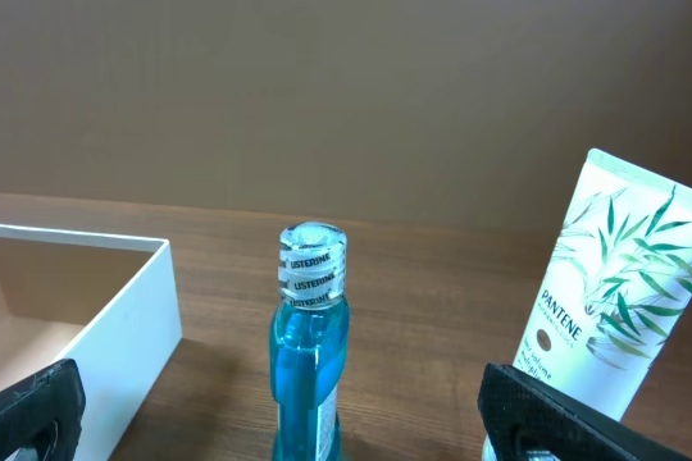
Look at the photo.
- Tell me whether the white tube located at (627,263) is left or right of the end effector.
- Right.
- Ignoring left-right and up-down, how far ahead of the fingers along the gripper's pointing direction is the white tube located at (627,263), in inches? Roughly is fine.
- ~3 inches.
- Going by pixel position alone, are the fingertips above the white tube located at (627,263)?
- No.
